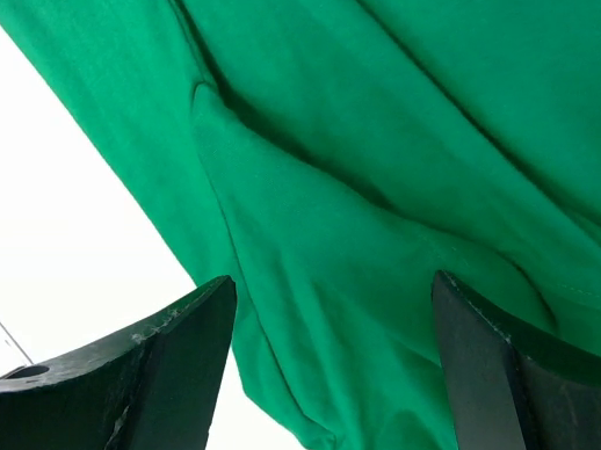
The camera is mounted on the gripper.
The along-axis distance from the fingertips to the green cloth near (338,121) works out to two inches.
